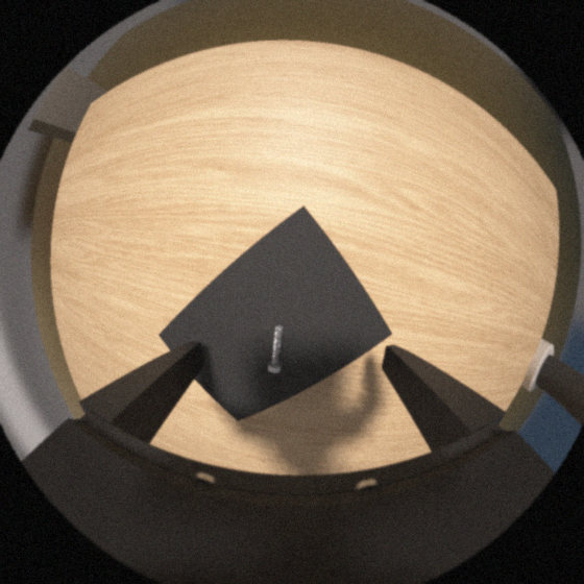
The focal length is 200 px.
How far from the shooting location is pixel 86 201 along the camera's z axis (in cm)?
13.2

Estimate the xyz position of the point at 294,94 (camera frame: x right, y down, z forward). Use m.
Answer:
(0.002, -0.161, 0.105)

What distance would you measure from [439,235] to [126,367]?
34.3 cm

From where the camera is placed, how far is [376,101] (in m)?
0.100

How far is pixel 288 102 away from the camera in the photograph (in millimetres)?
107

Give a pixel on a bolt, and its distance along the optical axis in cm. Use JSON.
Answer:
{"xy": [274, 364], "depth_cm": 10.8}

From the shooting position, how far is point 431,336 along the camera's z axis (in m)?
0.136

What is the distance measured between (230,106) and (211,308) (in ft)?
0.541

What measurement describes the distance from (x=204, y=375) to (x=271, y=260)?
91mm

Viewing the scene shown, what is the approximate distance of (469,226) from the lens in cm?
11.5

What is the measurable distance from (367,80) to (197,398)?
1.129 ft

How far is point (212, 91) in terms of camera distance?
0.345 ft

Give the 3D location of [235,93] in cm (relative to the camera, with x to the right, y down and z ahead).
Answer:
(-5.0, -17.3, 10.6)

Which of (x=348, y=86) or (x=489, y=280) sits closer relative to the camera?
(x=348, y=86)

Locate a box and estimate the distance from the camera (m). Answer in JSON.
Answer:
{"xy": [270, 297], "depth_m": 0.106}

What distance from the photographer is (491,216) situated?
11.0 cm

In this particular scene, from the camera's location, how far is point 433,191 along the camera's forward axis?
114 millimetres
